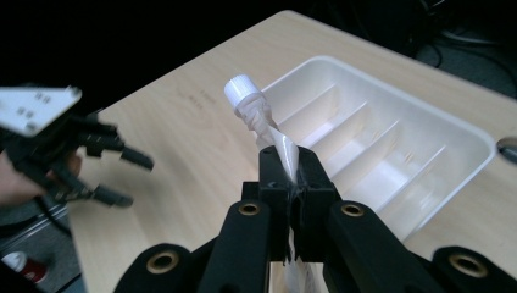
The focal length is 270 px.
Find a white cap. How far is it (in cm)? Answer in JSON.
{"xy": [242, 88], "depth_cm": 11.7}
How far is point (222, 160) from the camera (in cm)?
40.4
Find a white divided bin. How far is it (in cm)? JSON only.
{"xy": [401, 154], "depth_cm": 34.4}
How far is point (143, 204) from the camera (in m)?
0.38
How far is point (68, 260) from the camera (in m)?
1.06
